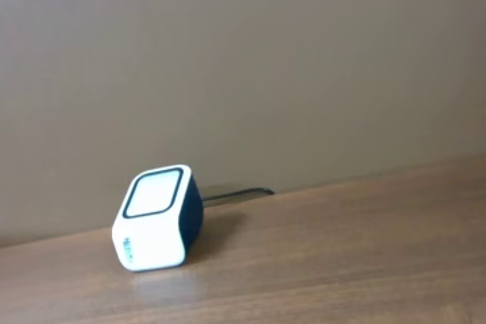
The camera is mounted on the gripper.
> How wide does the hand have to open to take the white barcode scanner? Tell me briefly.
Roughly 115 millimetres.
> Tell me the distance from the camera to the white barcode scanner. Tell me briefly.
About 511 millimetres from the camera.
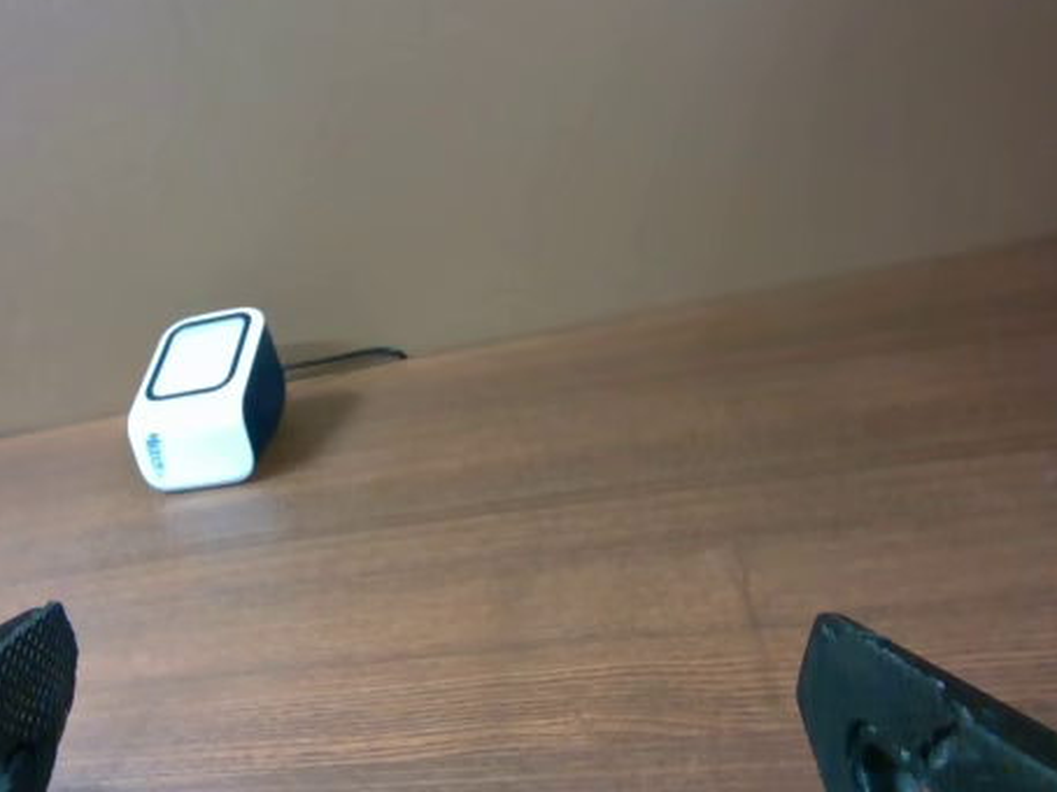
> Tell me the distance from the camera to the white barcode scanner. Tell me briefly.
About 511 millimetres from the camera.
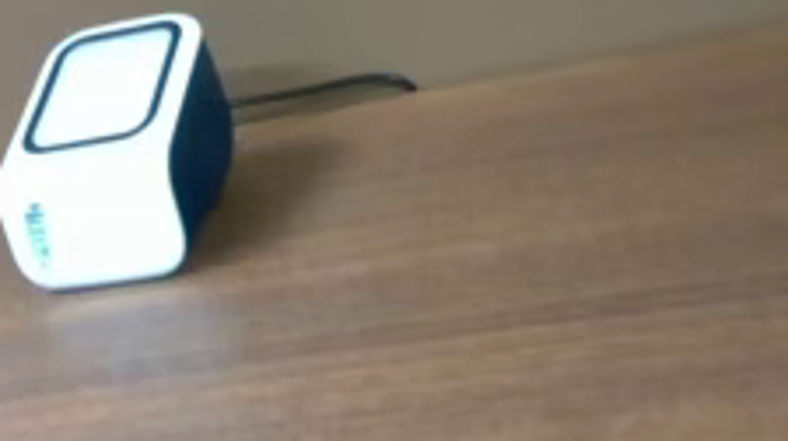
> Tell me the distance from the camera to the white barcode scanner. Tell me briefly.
About 513 millimetres from the camera.
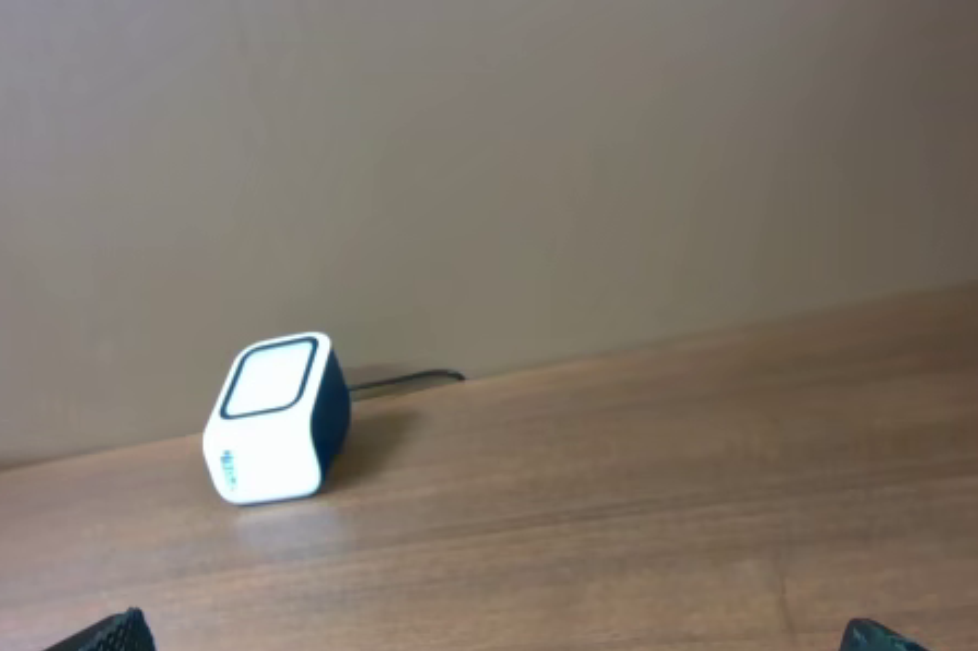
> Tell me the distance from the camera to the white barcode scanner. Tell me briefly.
About 511 millimetres from the camera.
